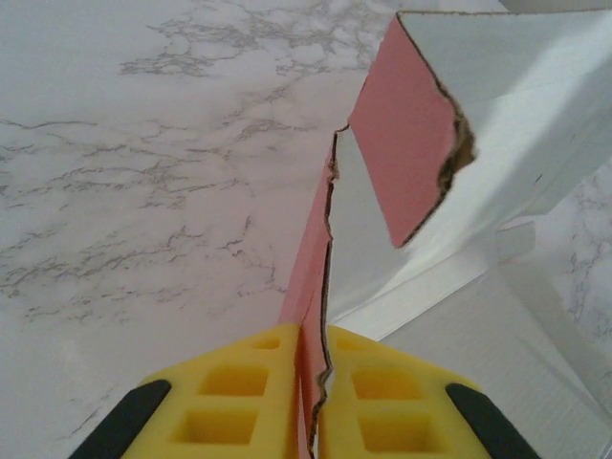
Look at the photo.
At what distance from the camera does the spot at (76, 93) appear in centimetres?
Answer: About 23.5 cm.
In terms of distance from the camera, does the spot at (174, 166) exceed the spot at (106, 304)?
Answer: Yep.
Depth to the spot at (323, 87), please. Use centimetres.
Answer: About 31.7 cm.
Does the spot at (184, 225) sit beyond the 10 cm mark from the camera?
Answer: Yep.
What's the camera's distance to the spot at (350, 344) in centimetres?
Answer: About 8.0 cm.
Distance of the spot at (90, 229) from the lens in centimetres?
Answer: About 19.7 cm.
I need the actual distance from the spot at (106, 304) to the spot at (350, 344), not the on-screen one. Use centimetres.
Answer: About 14.9 cm.
